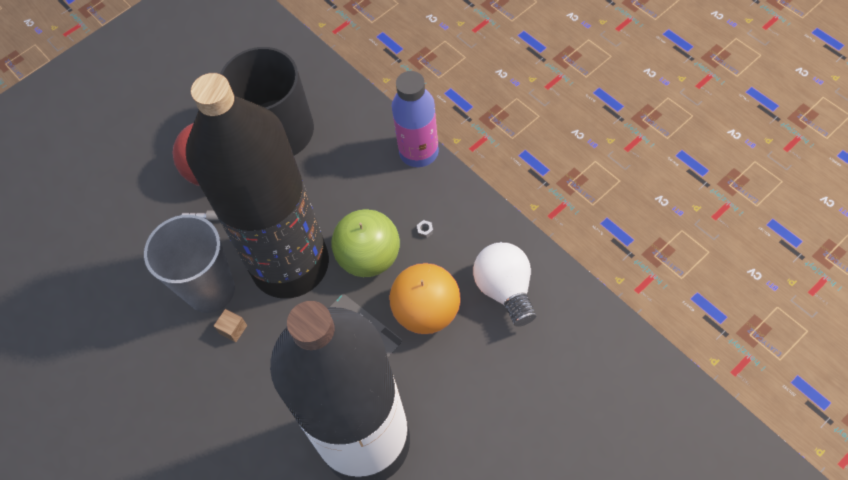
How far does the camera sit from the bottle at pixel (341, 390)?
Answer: 24.7 inches
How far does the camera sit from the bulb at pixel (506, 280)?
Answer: 34.7 inches
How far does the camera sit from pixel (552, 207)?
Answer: 74.0 inches
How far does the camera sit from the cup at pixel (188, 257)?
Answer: 36.7 inches
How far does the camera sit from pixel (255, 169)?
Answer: 28.9 inches
